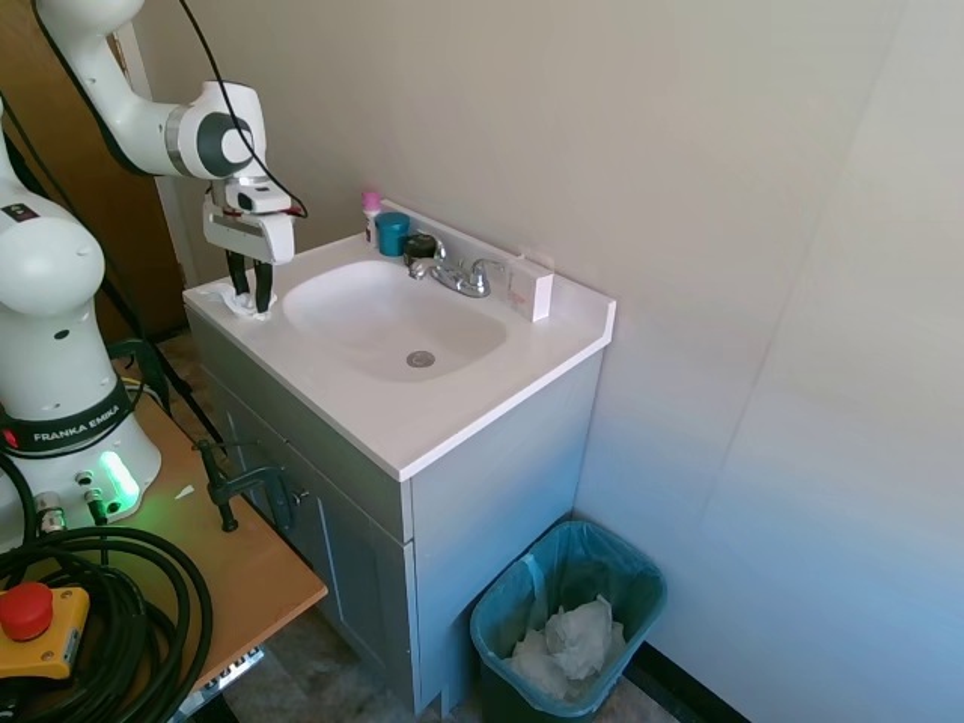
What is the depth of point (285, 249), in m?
0.910
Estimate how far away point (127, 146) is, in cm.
79.0
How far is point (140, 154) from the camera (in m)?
0.793
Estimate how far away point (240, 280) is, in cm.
100.5
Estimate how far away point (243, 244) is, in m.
0.939
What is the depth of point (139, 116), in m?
0.783
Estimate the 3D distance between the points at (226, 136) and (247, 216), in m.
0.128
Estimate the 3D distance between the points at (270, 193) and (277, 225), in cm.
5.1
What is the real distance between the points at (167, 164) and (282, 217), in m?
0.165
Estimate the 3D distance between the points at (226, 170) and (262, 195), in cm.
7.6
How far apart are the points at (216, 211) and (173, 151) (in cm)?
18.3
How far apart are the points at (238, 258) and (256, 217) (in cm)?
13.8
